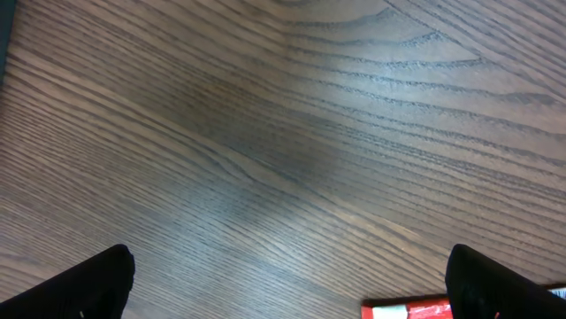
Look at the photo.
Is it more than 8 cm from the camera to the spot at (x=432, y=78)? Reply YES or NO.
YES
